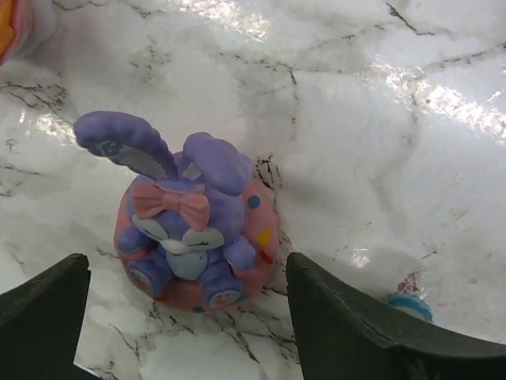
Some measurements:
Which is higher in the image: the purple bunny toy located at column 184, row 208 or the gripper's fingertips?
The purple bunny toy located at column 184, row 208 is higher in the image.
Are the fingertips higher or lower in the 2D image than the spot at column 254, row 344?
In the 2D image, the fingertips appear higher than the spot at column 254, row 344.
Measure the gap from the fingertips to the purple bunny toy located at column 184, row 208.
About 4.1 cm from the purple bunny toy located at column 184, row 208.
